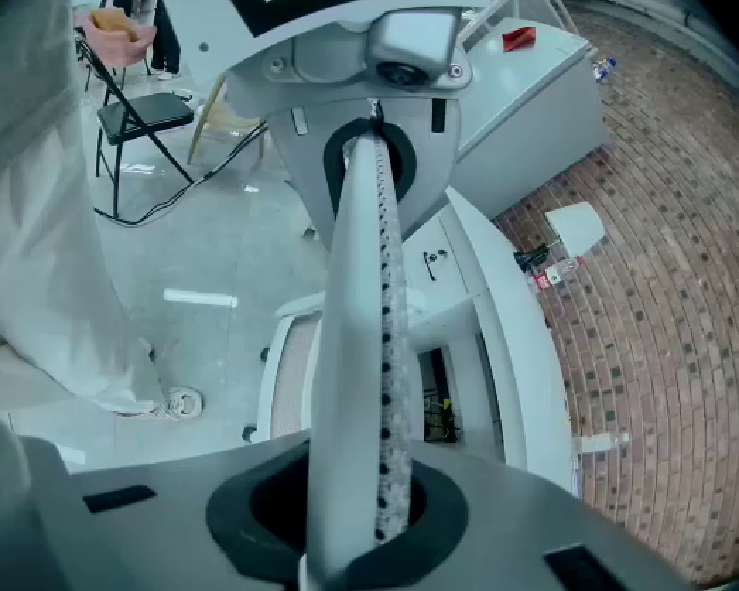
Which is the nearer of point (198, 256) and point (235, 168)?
point (198, 256)

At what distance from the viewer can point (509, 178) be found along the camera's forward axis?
2.956 ft

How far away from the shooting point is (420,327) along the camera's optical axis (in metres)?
0.754

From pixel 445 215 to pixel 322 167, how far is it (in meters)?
0.669

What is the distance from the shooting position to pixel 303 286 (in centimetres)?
102.0

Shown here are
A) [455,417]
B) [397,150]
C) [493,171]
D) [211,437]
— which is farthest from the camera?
[455,417]

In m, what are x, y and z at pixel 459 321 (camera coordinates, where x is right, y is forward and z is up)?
(0.330, 0.751, -0.090)

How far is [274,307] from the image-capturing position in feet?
2.896

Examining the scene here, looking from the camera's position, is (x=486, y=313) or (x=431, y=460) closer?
(x=431, y=460)

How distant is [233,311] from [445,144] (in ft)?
2.967

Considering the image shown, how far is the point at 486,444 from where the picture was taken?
0.748 metres

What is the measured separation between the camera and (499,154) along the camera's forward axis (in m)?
0.779

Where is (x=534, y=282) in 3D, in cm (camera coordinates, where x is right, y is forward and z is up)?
(64.3, 73.8, 6.7)

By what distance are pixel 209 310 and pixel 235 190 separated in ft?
2.488

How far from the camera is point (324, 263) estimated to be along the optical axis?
3.822 feet

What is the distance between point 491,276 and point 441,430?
3.340 feet

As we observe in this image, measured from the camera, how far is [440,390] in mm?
1247

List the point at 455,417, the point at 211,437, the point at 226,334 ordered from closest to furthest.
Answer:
1. the point at 211,437
2. the point at 226,334
3. the point at 455,417

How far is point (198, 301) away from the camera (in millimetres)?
692

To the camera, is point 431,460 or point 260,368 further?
point 260,368

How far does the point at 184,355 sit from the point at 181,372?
0.209 ft

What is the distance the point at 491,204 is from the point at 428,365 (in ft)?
3.311

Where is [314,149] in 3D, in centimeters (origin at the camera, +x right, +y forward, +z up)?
(-2.6, 9.5, 7.4)
